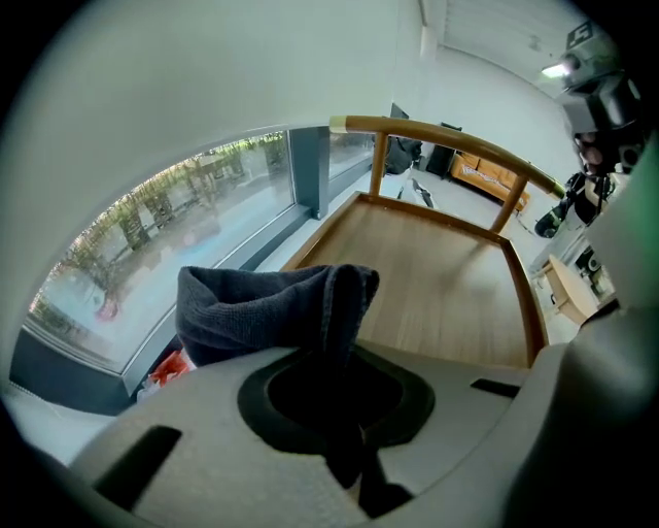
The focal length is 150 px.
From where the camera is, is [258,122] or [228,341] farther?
[258,122]

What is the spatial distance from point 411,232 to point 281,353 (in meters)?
0.213

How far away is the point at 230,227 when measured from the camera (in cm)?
45.9

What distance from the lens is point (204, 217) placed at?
37.0 cm

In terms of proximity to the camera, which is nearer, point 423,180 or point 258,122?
point 258,122

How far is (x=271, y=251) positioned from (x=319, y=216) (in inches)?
10.09

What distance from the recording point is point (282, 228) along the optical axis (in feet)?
1.796

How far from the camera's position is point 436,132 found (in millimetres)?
153

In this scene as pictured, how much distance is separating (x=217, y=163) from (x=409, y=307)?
0.532m

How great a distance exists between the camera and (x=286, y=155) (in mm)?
506

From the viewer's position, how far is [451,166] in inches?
89.88

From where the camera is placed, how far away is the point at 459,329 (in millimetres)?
112

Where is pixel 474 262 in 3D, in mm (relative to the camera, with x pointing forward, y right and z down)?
(164, 193, 3)

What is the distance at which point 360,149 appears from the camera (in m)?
1.041

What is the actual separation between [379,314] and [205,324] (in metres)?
0.129

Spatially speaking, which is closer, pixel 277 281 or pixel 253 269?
pixel 277 281

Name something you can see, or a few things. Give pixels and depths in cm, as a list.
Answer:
- dark cloth [262,308]: 8.1 cm

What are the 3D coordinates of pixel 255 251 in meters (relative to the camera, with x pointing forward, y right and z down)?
(0.471, -0.236, -0.030)
